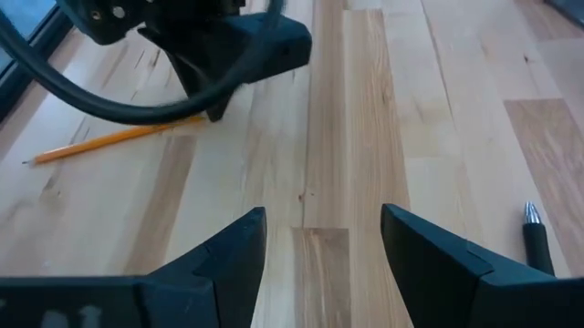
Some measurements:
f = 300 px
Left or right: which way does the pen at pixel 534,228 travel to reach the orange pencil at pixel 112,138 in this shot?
left
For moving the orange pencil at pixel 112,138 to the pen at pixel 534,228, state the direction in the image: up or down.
down
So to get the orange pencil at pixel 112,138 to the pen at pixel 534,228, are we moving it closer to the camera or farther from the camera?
closer
